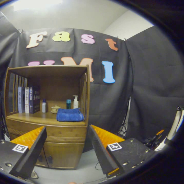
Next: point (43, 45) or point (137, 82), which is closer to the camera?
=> point (43, 45)
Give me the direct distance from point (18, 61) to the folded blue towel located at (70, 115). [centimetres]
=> 93.2
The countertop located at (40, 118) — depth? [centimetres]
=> 46.4
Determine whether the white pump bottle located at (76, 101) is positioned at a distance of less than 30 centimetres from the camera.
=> No
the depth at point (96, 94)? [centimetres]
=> 90.9
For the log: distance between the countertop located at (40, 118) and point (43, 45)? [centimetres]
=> 92.7
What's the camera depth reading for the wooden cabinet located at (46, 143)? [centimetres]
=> 36.8
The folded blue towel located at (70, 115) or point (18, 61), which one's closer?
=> folded blue towel located at (70, 115)
